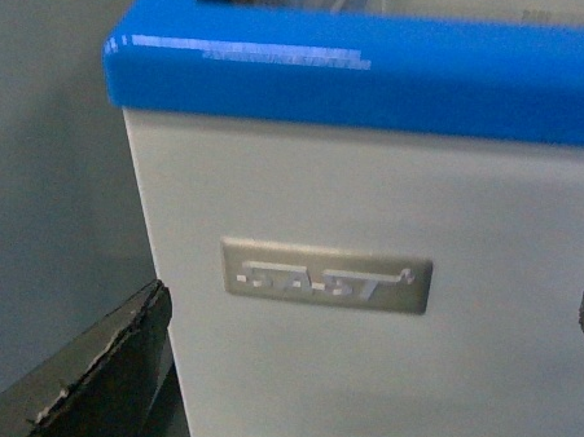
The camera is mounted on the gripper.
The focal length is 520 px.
Depth to the metal nameplate at column 325, row 276, please.
[a] 19.7 cm
[b] 7.4 cm
[c] 12.1 cm
[d] 32.2 cm
a
Range to the spot at pixel column 312, row 388?
[a] 49.9 cm
[b] 11.1 cm
[c] 23.5 cm
[d] 105.7 cm
c
Please tell me the depth of the spot at pixel column 342, row 367 as seen from the camera.
[a] 22.3 cm
[b] 14.0 cm
[c] 35.8 cm
a
Distance of the spot at pixel column 180, row 151 from the lens?
[a] 8.6 cm
[b] 79.5 cm
[c] 18.1 cm
[d] 37.9 cm
c
Could you work out the distance between the metal nameplate at column 325, row 276 and the spot at pixel column 369, row 405?
[a] 4.6 cm
[b] 7.6 cm
[c] 12.5 cm
b
How much distance separates the camera from the spot at pixel column 228, row 294?
[a] 44.1 cm
[b] 21.2 cm
[c] 91.9 cm
[d] 10.2 cm
b
Estimate the distance from the camera to the spot at pixel column 369, row 405.
[a] 44.4 cm
[b] 159.7 cm
[c] 23.4 cm
[d] 84.2 cm
c
What's the range from the camera to the spot at pixel column 479, row 264?
[a] 63.2 cm
[b] 9.5 cm
[c] 33.7 cm
[d] 17.9 cm
d
